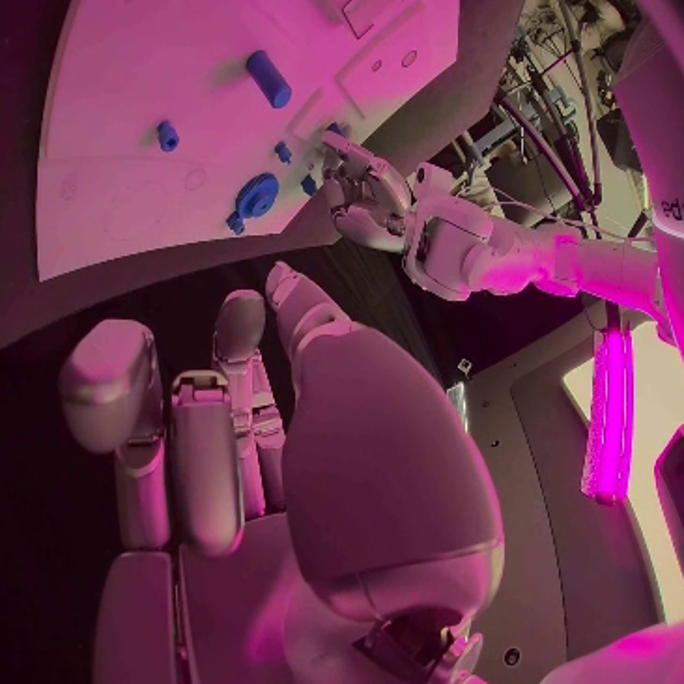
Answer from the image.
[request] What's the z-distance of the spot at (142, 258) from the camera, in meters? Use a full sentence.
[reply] Along the camera's viewing axis, the spot at (142, 258) is 0.226 m out.
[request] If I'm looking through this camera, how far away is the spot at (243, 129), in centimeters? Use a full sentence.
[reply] From the viewpoint of this photo, the spot at (243, 129) is 19.3 cm away.
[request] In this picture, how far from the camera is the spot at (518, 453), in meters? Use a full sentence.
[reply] The spot at (518, 453) sits 2.006 m from the camera.
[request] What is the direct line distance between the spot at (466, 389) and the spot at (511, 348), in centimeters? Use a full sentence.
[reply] As the crow flies, the spot at (466, 389) to the spot at (511, 348) is 76.1 cm.
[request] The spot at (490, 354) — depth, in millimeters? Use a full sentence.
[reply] The spot at (490, 354) has a depth from the camera of 3102 mm.
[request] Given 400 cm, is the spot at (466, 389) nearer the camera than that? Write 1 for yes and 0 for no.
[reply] 1
